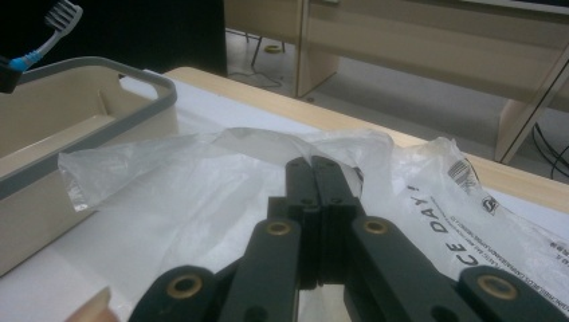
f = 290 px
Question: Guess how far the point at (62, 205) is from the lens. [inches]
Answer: Around 10.6 in

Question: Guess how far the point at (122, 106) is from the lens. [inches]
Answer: Around 16.9 in

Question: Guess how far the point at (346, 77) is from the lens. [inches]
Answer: Around 89.4 in

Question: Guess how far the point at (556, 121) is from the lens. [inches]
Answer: Around 70.1 in

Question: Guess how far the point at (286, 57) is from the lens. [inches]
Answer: Around 98.2 in

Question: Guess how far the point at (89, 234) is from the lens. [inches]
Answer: Around 11.3 in

